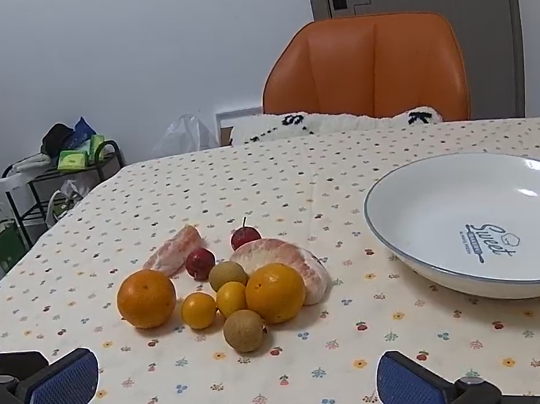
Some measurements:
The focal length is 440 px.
**Depth reading at the flower-dotted cloth? Answer in a sentence.**
It's about 9.7in away.

**Would you say the small orange citrus fruit at <146, 299> is wider than 0.8in? Yes or no?**
Yes.

**camera to the white bowl distance pls
Tell me briefly.**
Approximately 12.5in.

